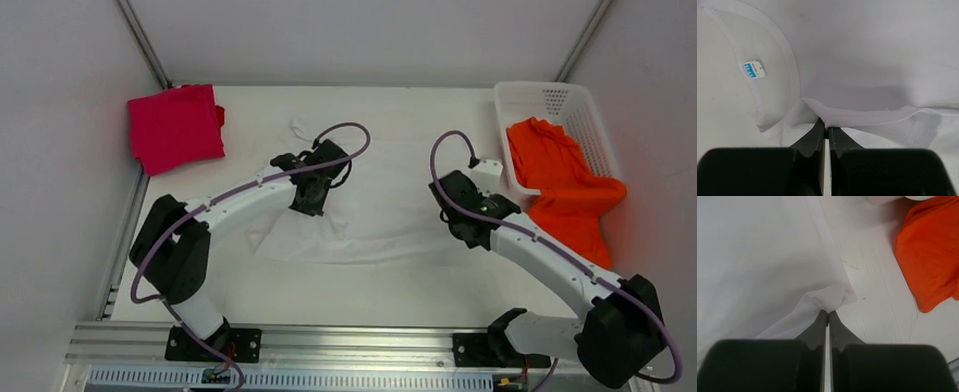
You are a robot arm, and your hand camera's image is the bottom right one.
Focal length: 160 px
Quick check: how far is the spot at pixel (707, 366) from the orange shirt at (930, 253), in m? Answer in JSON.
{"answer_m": 0.329}
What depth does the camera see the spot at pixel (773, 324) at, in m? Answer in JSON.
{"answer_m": 0.237}
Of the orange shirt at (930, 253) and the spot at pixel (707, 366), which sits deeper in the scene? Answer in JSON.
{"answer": "orange shirt at (930, 253)"}
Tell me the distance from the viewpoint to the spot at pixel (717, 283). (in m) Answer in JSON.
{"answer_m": 0.222}
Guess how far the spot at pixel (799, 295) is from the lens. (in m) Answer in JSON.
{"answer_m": 0.243}
